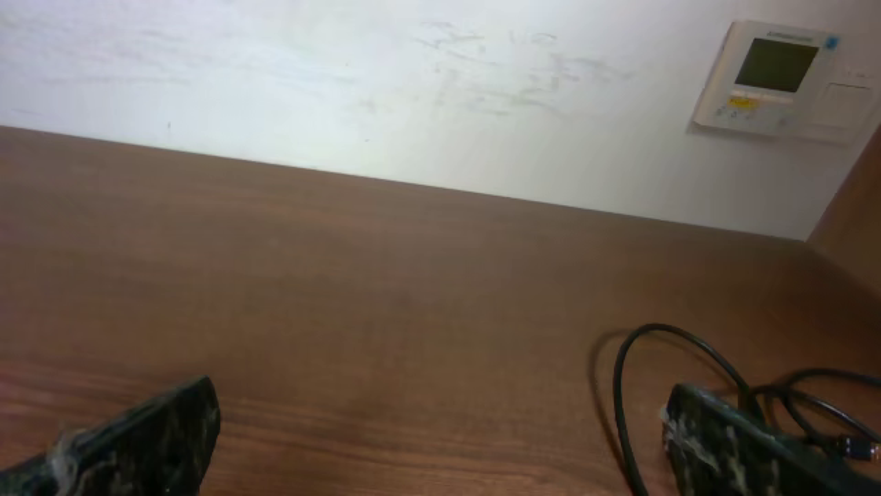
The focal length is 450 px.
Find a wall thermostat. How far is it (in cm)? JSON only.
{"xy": [778, 91], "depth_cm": 56.0}
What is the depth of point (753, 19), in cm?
52.4
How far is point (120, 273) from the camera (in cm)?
37.5
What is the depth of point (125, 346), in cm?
30.9
